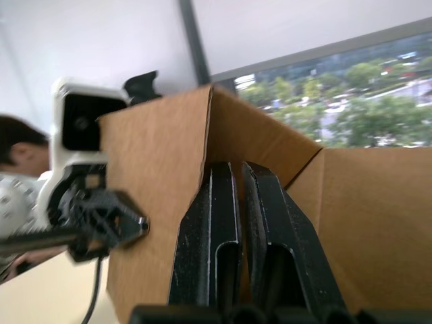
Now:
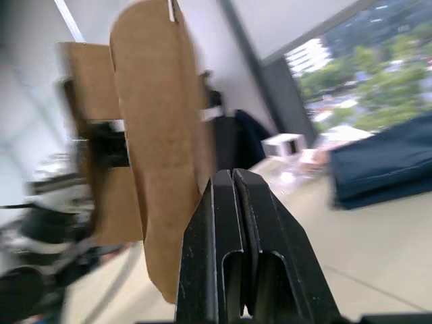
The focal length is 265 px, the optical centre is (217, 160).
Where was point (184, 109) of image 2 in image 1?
moved
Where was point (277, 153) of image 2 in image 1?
hidden
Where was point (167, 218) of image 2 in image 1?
moved
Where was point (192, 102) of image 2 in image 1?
moved
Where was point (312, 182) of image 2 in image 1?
hidden
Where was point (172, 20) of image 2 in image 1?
moved
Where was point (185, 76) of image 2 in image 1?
moved
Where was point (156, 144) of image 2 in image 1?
moved
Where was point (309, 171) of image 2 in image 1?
hidden
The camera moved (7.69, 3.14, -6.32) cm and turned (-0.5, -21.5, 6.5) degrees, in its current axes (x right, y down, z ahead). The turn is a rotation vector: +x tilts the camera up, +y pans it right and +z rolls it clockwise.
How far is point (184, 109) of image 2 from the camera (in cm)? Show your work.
Same point in image 1: it moved, so can't triangulate
Depth ~ 9.6 cm
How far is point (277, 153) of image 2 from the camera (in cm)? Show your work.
Same point in image 1: hidden, so can't triangulate
Depth ~ 77.1 cm
